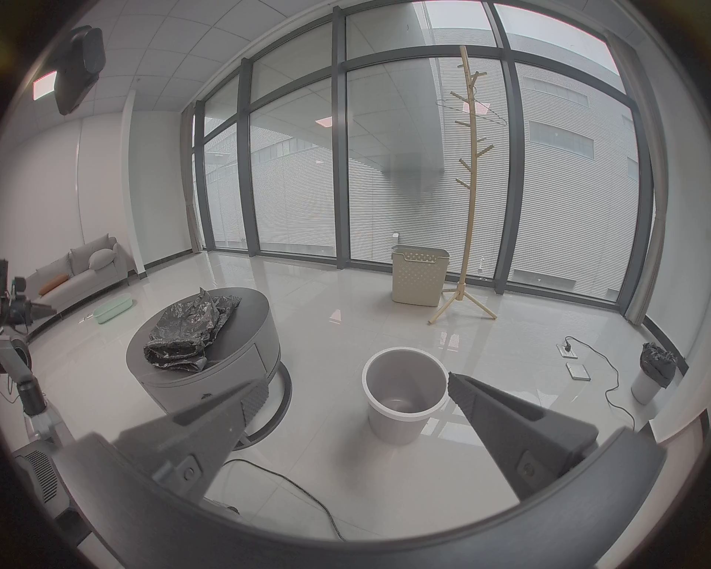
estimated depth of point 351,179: 168.9 centimeters
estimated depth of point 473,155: 79.3 centimeters
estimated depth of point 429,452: 43.9 centimeters
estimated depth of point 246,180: 211.4 centimeters
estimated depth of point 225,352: 37.7 centimeters
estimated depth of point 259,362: 45.8 centimeters
